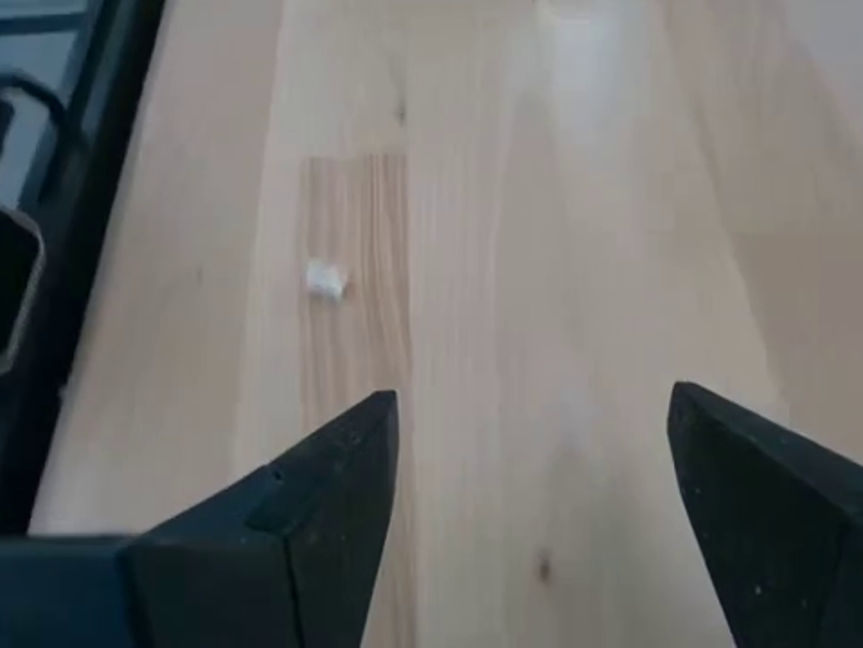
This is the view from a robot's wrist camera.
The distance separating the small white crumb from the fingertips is 85 millimeters.
